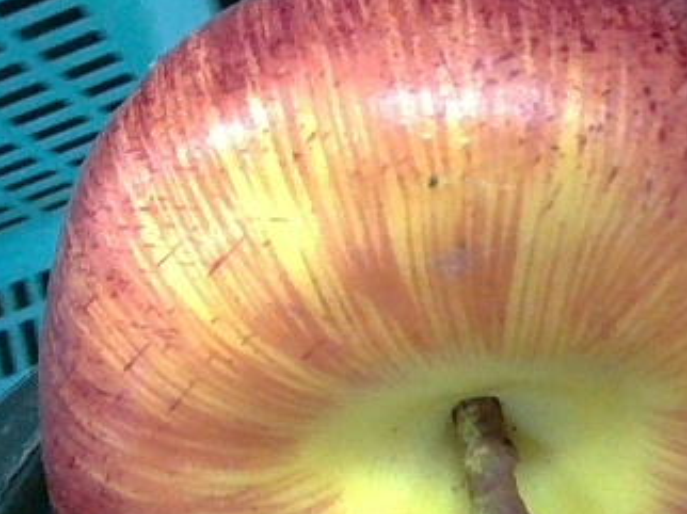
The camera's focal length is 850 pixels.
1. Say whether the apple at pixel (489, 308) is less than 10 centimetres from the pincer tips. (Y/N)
Y
